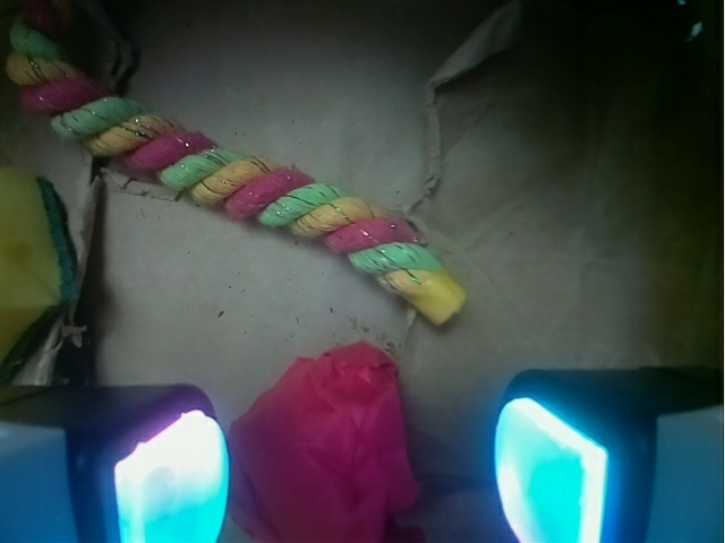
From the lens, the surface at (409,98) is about 117 millimetres away.
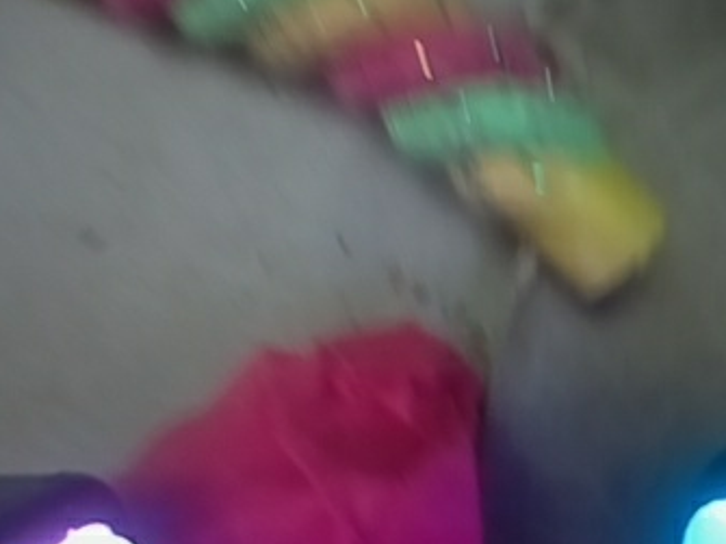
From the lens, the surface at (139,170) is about 102 millimetres away.
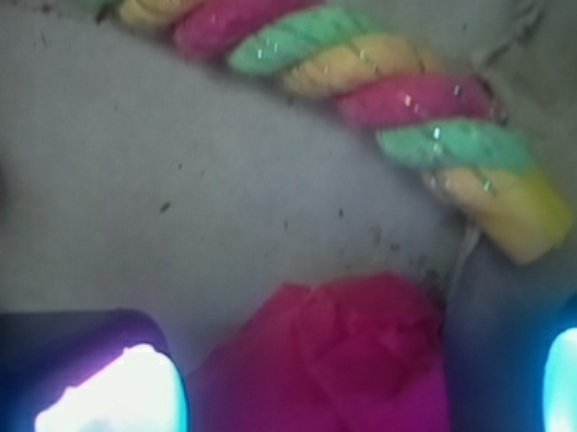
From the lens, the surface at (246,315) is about 106 millimetres away.
